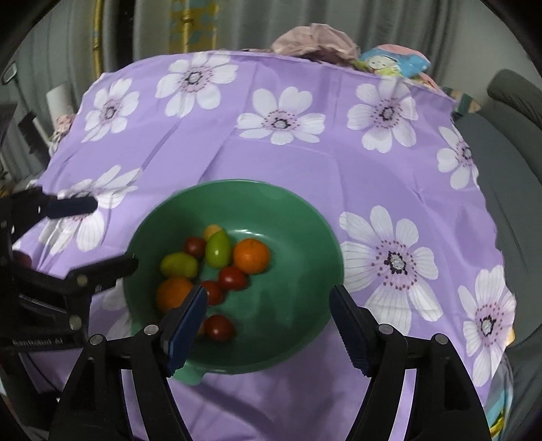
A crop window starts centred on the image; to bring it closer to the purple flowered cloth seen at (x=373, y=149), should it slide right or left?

Right

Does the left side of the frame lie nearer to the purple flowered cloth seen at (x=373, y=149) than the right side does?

No

